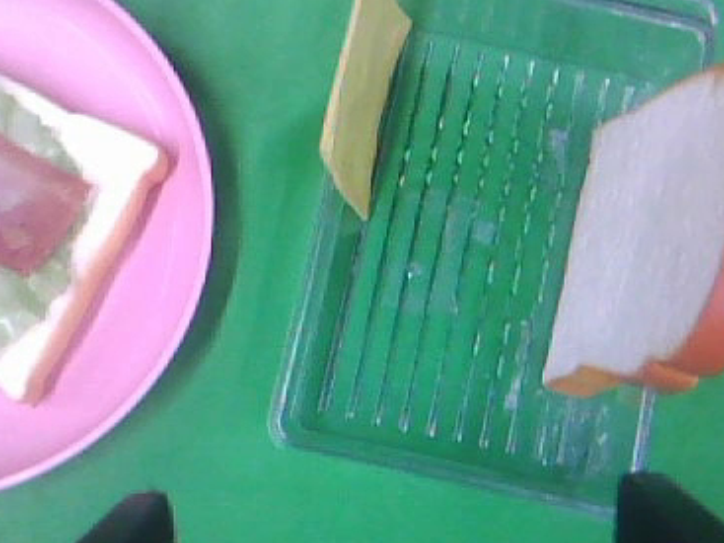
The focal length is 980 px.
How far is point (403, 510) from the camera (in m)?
0.389
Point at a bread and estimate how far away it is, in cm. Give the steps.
Pixel: (691, 194)
Edges: (651, 386), (720, 65)
Size in the image = sqrt((720 - 651)**2 + (386 - 65)**2) = 328 px
Real size ~ 10.3 cm
Distance from the camera = focal length * real size / size in the image = 980 * 10.3 / 328 = 30.8 cm
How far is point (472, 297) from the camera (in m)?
0.403
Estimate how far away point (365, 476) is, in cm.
39.0
